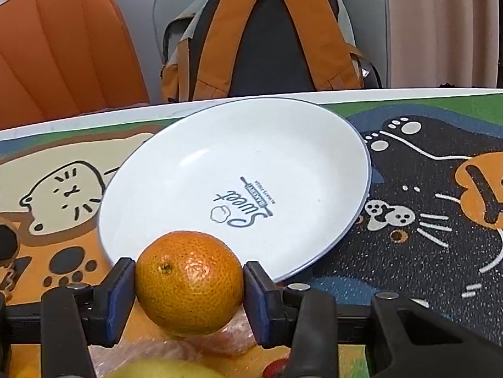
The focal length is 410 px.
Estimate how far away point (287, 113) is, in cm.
34.7
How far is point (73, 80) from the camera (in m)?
1.099
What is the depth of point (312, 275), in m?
0.257
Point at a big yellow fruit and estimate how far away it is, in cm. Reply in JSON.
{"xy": [190, 277], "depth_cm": 12.1}
